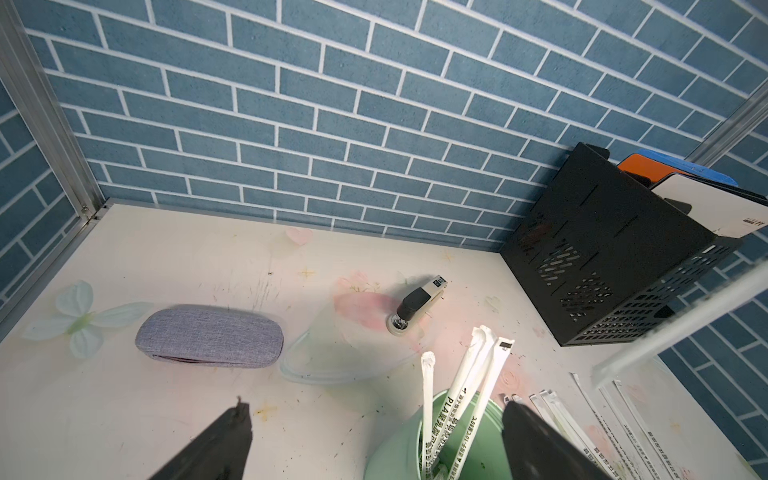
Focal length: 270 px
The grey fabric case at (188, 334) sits 32 cm from the gripper's fingertips.
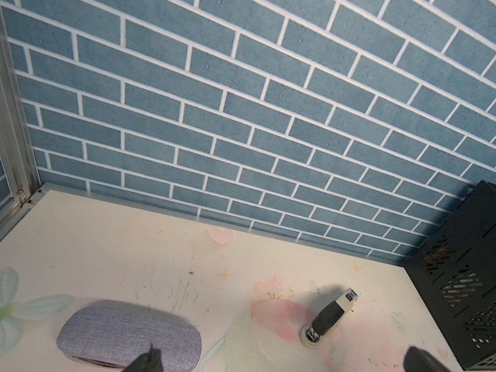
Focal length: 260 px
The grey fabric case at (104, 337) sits 32 cm from the gripper's fingertips.
